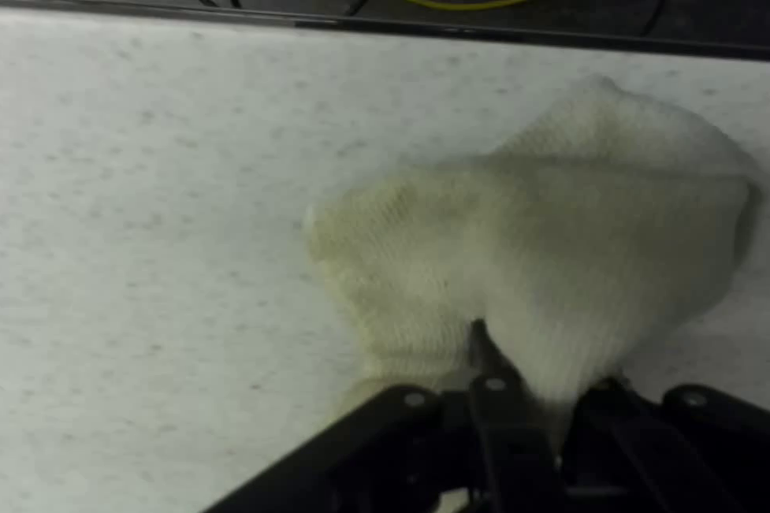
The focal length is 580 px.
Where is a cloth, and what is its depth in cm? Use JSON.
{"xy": [567, 237], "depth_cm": 14.2}
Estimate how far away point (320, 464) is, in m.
0.100
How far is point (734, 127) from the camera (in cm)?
17.4
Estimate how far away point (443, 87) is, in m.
0.165
